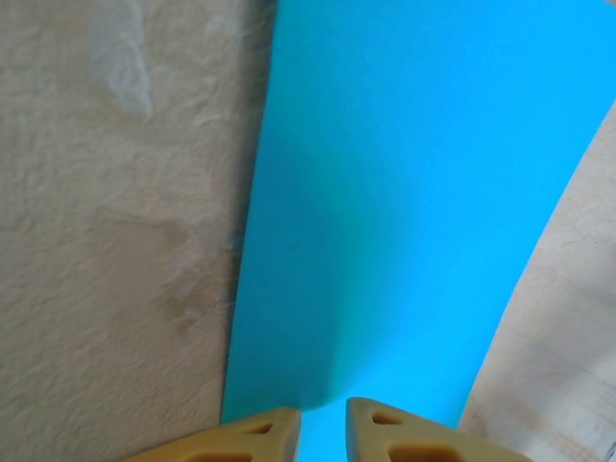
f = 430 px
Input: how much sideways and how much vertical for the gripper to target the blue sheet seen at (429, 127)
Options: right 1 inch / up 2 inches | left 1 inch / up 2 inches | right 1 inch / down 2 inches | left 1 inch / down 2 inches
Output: right 1 inch / up 2 inches
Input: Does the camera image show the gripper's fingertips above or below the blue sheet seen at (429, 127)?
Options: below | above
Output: below
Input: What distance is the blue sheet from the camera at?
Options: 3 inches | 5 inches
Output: 3 inches
